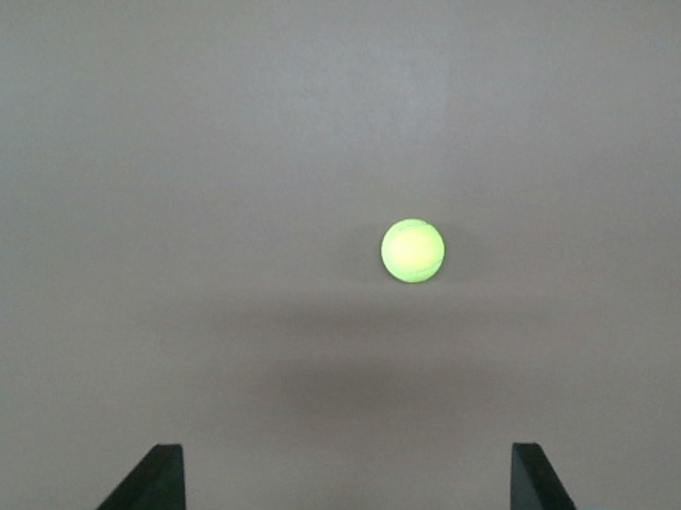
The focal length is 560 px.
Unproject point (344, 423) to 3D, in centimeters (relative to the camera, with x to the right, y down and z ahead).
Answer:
(0.6, 19.3, 64.3)

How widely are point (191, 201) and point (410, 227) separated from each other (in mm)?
243

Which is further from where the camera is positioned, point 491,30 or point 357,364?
point 357,364

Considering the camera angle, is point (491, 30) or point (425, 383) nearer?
point (491, 30)

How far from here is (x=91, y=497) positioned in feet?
2.20

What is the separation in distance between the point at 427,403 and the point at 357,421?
0.08m

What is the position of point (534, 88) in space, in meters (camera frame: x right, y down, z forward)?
(0.207, -0.179, 0.577)

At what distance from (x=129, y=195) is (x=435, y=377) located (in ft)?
1.30

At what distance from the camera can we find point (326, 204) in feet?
2.02

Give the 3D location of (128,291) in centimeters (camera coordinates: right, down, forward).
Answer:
(-23.6, 4.1, 64.1)

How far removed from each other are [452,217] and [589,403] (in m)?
0.27

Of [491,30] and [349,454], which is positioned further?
[349,454]

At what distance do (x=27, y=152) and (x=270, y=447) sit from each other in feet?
1.39

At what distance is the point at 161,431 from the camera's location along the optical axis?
654 millimetres

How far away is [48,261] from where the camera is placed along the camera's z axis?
0.64m

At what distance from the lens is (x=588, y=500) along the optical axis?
2.064ft

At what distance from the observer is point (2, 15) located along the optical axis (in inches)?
23.96

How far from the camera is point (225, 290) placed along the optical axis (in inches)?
24.91

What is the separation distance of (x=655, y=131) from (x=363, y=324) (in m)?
0.38

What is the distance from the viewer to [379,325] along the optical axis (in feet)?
2.07

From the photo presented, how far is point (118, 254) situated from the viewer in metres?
0.64
